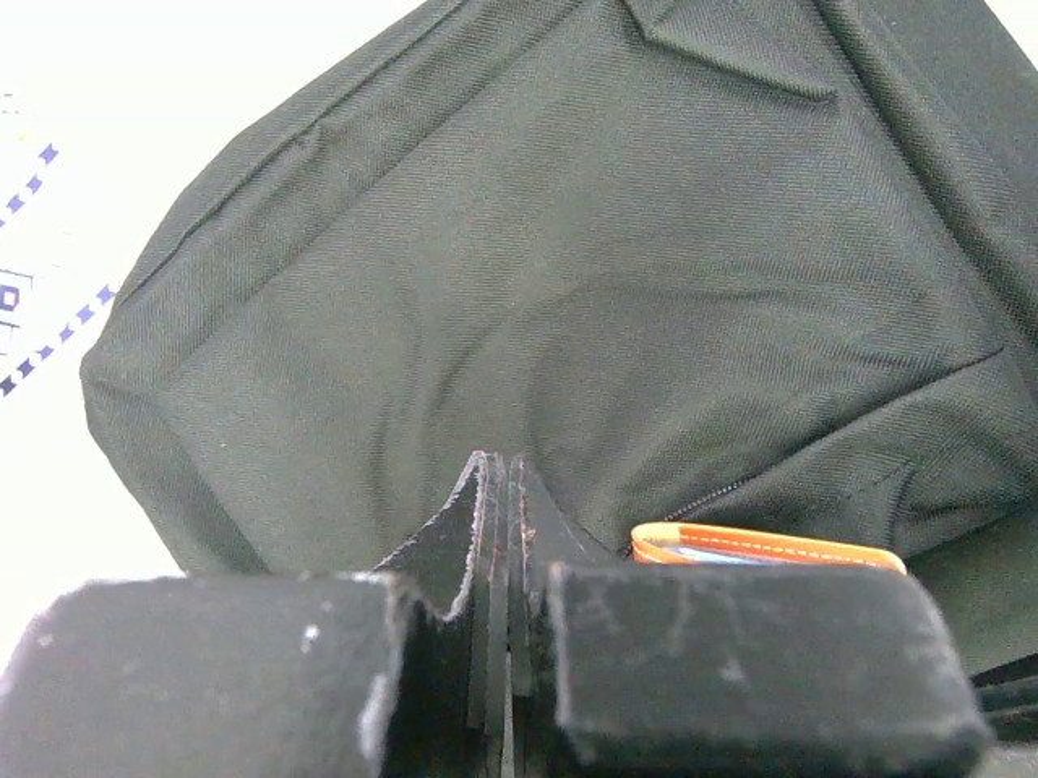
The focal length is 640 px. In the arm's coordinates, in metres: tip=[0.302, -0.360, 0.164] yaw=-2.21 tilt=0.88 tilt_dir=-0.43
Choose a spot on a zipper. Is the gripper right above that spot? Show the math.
Zipper: at (716, 495)
Going straight down, the gripper lands at: (554, 443)
Gap right in the picture ≈ 0.053 m
Gap up in the picture ≈ -0.017 m
Picture right, in the arm's axes = (cos(yaw), sin(yaw)) = (cos(-2.21), sin(-2.21)) = (-0.597, -0.803)
Picture up, in the arm's axes = (-sin(yaw), cos(yaw)) = (0.803, -0.597)
Move = gap right * picture right + gap up * picture up = 0.053 * (-0.597, -0.803) + (-0.017) * (0.803, -0.597) = (-0.045, -0.032) m
Target = tip + move = (0.302, -0.360) + (-0.045, -0.032) = (0.257, -0.392) m
Length of the move = sqrt((-0.045)^2 + (-0.032)^2) = 0.055 m
Lined up (within 0.02 m)? 0.055 >= 0.02, so no
